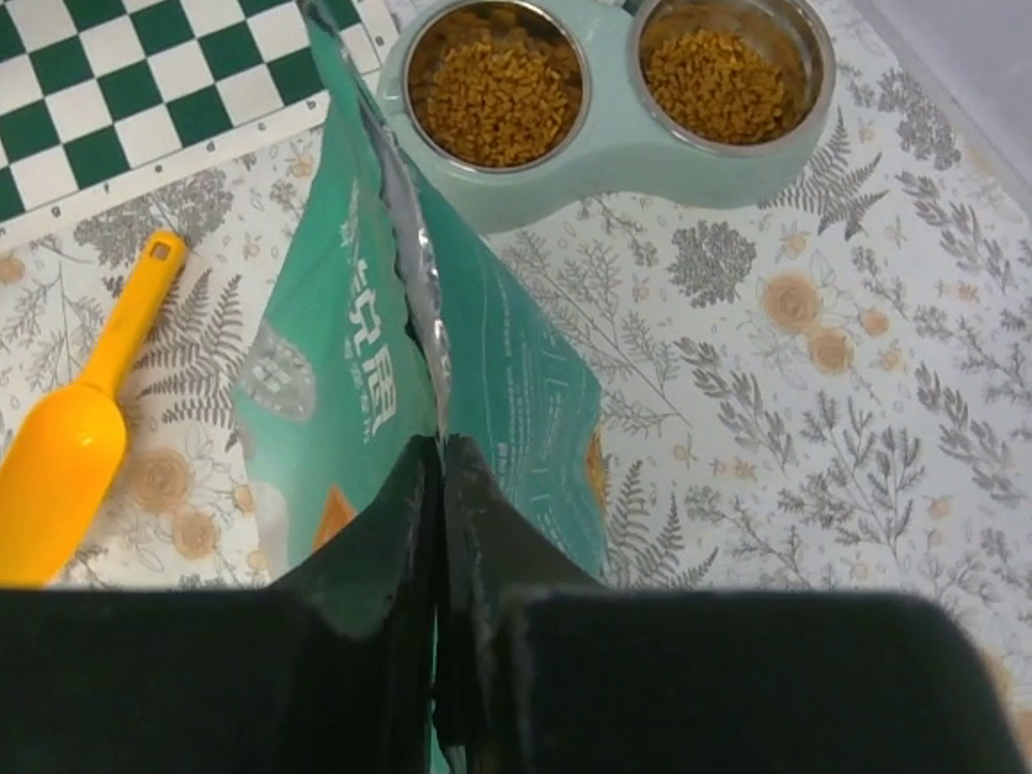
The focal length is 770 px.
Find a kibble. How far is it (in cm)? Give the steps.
Position in the image: (499, 95)
Opposite edges: (435, 67), (568, 127)
Size in the image = sqrt((568 - 435)^2 + (127 - 67)^2) = 146 px
Physical size ≈ 9.7 cm
Distance from the camera = focal length * physical size / size in the image = 770 * 9.7 / 146 = 51.2 cm
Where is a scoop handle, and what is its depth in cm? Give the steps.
Position in the image: (159, 264)
Opposite edges: (95, 388), (174, 234)
Size in the image = sqrt((174 - 95)^2 + (388 - 234)^2) = 173 px
Physical size ≈ 10.8 cm
Distance from the camera = focal length * physical size / size in the image = 770 * 10.8 / 173 = 48.1 cm
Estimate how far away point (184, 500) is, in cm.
48.2
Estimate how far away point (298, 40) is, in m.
0.538
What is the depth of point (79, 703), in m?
0.031
